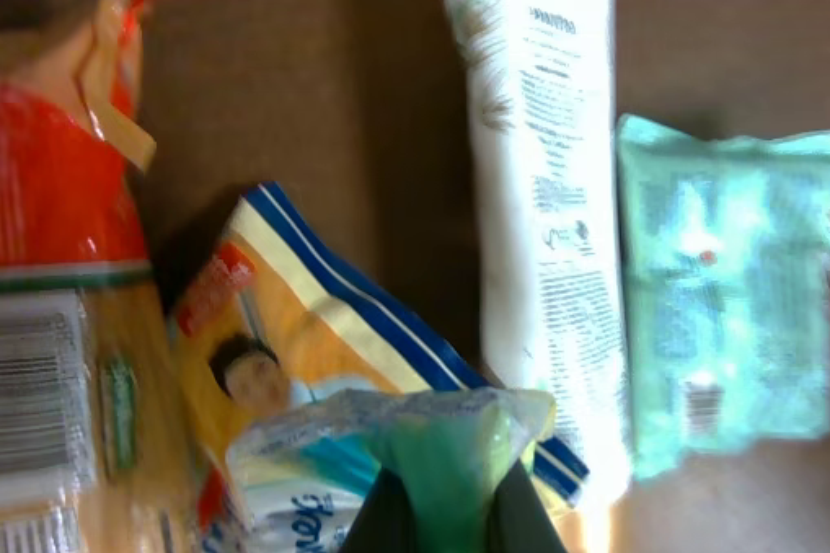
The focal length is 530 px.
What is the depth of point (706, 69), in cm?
20.5
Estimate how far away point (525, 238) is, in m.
0.151
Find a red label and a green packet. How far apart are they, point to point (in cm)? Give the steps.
Red label: pixel (225, 274), depth ≈ 15.6 cm
Green packet: pixel (741, 204), depth ≈ 17.7 cm
Difference across the image ≈ 16.5 cm
Depth difference = 17.7 - 15.6 = 2.1 cm
Straight-line distance = sqrt(difference across the image^2 + depth difference^2) = sqrt(16.5^2 + 2.1^2) = 16.6 cm
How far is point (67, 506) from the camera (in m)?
0.116
